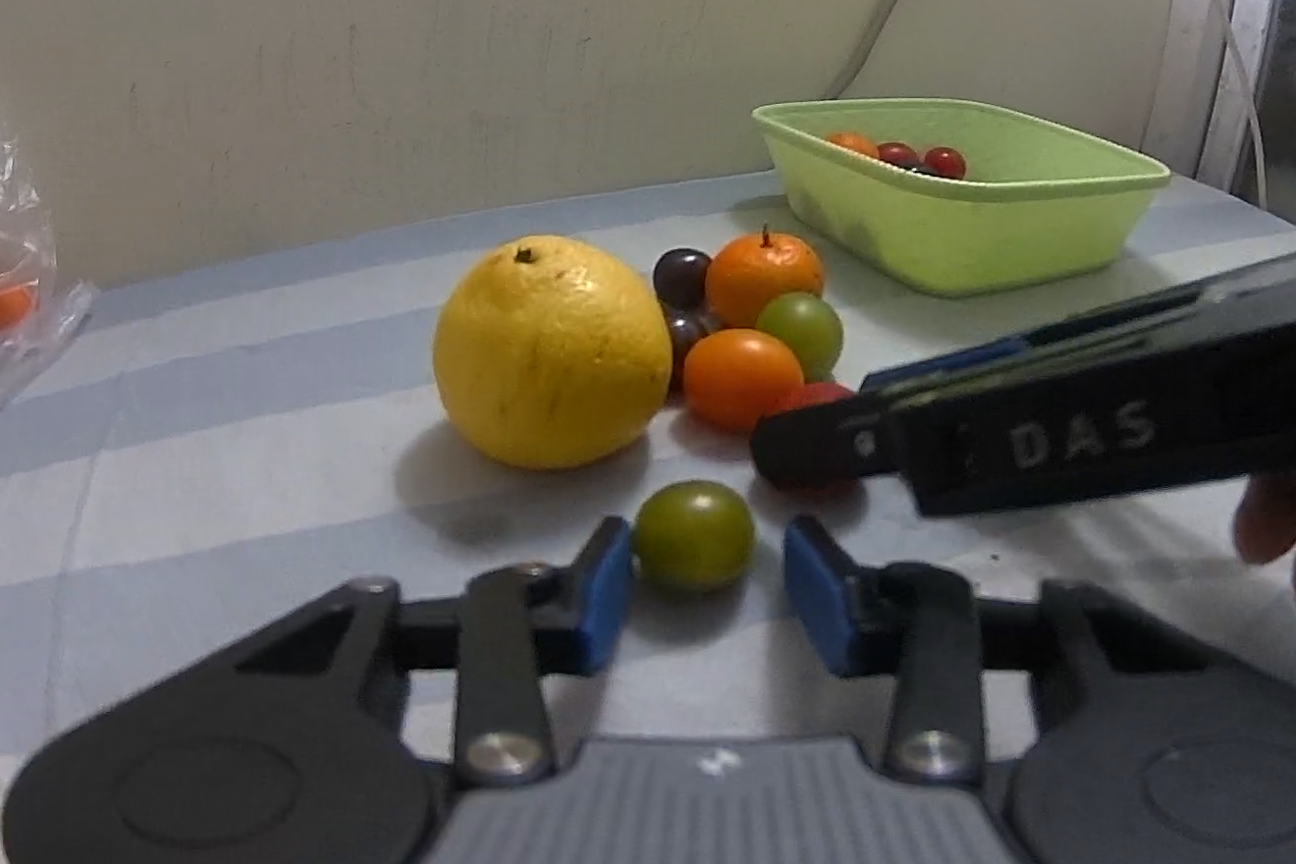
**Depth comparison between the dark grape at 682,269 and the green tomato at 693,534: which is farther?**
The dark grape

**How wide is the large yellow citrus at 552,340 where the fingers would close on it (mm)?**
62 mm

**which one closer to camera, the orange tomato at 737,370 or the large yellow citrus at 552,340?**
The large yellow citrus

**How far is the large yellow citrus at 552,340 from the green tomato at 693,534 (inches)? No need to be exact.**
2 in

